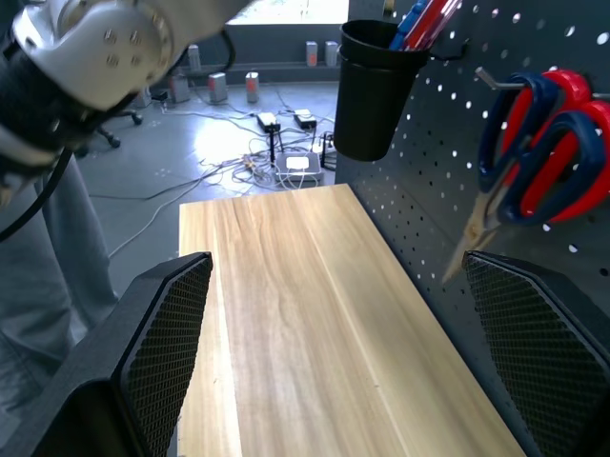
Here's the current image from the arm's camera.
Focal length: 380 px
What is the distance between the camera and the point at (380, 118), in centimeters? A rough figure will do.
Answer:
Estimated at 37 cm.
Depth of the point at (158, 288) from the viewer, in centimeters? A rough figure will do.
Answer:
It's about 7 cm away.
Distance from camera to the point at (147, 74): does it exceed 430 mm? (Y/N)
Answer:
N
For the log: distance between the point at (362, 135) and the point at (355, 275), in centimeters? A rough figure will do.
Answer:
Looks like 20 cm.
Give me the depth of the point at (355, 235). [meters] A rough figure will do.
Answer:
Its depth is about 0.57 m.
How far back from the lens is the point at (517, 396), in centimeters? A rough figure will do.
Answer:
About 8 cm from the camera.
